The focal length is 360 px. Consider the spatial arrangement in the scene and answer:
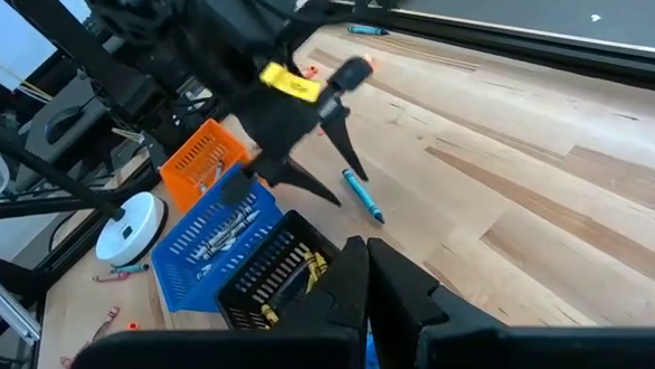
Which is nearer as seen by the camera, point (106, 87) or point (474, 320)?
point (474, 320)

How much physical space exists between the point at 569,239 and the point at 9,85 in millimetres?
3237

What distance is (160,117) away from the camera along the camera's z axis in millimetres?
630

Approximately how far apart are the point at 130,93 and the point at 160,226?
0.21m

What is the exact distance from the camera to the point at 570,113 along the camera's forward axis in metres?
0.32

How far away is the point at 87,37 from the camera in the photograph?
0.50m

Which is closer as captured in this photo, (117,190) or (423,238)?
(423,238)

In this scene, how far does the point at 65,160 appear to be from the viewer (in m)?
0.94

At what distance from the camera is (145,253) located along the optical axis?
1.810 ft

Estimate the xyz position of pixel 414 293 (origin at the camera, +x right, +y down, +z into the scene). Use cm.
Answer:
(1.7, 2.1, 6.9)

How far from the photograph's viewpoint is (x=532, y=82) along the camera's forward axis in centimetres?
35.7

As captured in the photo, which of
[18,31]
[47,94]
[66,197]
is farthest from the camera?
[47,94]

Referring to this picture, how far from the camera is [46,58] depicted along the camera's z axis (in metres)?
2.49

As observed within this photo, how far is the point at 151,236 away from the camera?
0.55m

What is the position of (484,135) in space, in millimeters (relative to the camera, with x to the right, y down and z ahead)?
(154, -48, 351)

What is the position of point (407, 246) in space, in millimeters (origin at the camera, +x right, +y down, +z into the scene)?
(73, 56, 327)

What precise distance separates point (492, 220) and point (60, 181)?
585mm

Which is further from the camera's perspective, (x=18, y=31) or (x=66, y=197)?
(x=18, y=31)

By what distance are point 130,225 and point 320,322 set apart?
59.5 cm

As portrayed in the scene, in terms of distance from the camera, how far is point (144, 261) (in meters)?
0.54

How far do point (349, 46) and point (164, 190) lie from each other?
1.306 feet

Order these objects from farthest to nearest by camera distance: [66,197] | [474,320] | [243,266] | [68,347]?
[66,197] → [68,347] → [243,266] → [474,320]

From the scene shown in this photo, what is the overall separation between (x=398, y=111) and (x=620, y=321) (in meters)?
0.30
